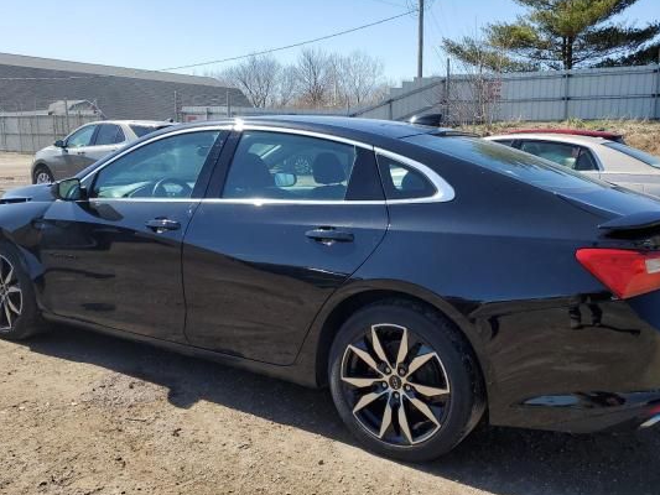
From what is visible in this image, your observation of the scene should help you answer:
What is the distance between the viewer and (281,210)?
3469 millimetres

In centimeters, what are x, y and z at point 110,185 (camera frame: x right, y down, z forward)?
(-142, -40, 437)

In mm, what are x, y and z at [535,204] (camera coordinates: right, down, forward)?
(891, -185, 2865)

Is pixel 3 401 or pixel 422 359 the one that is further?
pixel 3 401

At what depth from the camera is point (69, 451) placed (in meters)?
3.24

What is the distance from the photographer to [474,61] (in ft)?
103

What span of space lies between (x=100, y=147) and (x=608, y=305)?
1243 cm

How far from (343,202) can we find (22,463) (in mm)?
1952

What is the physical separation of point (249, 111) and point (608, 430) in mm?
26901

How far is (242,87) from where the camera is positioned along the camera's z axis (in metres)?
71.7

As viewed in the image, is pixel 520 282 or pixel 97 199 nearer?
pixel 520 282

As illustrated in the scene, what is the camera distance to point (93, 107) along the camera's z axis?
108 ft

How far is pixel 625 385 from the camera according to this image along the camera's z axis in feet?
8.67

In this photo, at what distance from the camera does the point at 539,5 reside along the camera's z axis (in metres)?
32.2

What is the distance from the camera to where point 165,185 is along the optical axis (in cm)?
411

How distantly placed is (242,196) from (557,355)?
1870 mm

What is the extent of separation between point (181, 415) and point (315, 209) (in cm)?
135

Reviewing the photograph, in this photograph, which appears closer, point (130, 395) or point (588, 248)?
point (588, 248)

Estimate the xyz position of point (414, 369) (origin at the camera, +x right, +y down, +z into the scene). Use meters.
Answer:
(0.38, 0.55, 2.98)

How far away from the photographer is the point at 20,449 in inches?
129

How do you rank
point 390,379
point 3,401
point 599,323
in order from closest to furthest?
point 599,323, point 390,379, point 3,401

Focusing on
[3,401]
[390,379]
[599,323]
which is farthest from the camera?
[3,401]

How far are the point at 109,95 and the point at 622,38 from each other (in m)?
39.5
